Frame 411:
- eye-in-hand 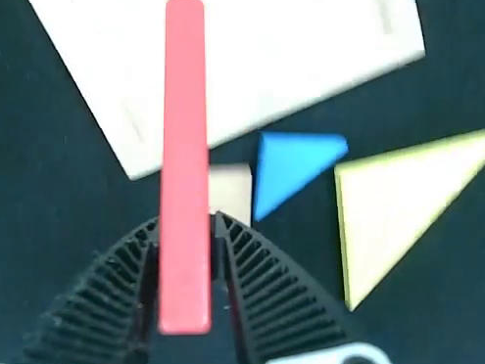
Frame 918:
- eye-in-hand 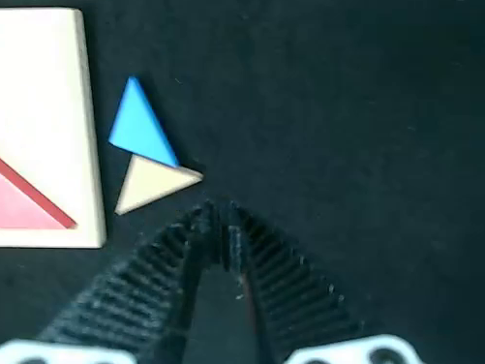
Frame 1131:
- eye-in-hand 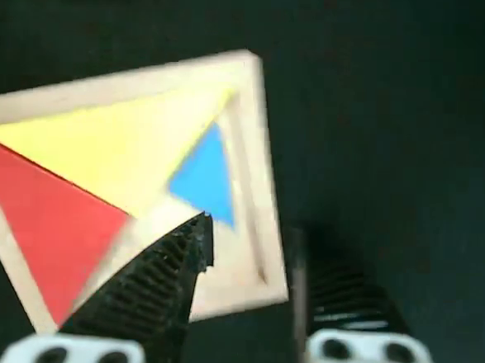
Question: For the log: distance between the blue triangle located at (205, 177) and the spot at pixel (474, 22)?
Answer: 0.14m.

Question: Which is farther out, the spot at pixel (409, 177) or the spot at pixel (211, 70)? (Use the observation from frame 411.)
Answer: The spot at pixel (409, 177).

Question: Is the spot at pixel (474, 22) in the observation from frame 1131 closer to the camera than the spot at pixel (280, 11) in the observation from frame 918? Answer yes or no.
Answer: Yes.

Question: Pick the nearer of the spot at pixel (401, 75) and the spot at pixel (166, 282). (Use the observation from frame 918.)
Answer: The spot at pixel (166, 282).

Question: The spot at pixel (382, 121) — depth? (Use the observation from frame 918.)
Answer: 0.22m.

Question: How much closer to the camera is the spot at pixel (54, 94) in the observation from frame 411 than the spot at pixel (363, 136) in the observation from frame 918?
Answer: 0.06m.

